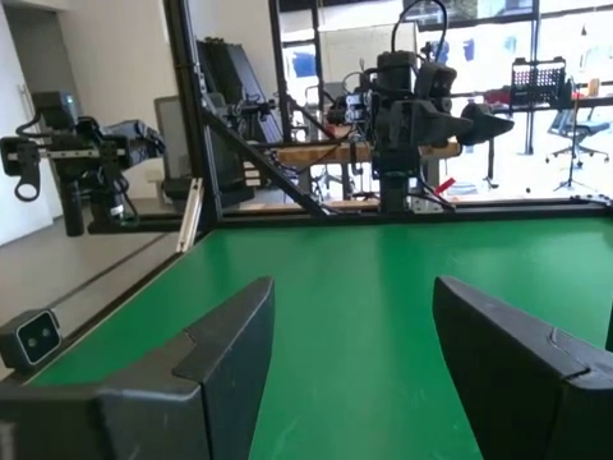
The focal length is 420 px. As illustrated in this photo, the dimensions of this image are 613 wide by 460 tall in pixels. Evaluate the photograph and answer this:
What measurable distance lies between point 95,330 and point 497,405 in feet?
1.765

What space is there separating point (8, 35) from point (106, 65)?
834 mm

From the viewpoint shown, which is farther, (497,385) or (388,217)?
(388,217)

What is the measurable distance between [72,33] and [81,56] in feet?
0.646

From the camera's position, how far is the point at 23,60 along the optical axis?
12.127 ft

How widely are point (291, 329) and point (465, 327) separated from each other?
382 millimetres

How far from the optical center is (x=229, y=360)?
0.069 meters

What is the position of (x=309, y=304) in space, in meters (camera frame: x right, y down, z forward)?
(0.004, 0.091, 0.506)

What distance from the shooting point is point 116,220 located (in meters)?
0.930

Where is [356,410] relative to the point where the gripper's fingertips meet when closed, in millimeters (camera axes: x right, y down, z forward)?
(23, 121, 209)

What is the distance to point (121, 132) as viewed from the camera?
2.950 feet

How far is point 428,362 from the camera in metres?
0.366

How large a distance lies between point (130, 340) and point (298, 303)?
19.6 cm

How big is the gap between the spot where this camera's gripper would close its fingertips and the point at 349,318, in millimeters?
361

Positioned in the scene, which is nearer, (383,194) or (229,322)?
(229,322)

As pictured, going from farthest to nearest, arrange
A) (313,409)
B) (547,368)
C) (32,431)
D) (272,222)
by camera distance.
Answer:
(272,222), (313,409), (547,368), (32,431)

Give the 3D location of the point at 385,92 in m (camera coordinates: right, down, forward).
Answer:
(0.118, -0.206, 0.616)

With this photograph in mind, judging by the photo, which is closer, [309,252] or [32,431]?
[32,431]

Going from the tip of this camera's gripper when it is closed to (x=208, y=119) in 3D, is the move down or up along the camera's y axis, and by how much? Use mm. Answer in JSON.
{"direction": "up", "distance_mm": 237}

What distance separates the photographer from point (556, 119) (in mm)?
3190

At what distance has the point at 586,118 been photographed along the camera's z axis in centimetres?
317.6

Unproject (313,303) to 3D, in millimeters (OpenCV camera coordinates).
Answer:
(9, 90, 509)

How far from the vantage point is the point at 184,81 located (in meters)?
0.805

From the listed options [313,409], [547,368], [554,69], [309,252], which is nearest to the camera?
[547,368]

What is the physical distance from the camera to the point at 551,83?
3149 millimetres

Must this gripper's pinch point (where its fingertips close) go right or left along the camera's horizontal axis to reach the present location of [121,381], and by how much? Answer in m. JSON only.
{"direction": "left", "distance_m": 0.042}
